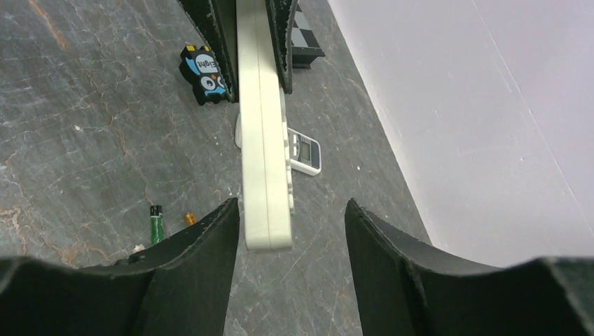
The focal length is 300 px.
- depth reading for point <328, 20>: 66 cm
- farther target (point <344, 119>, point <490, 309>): Point <344, 119>
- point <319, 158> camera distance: 43 cm
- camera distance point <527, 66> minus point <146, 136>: 20 cm
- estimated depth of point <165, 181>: 29 cm
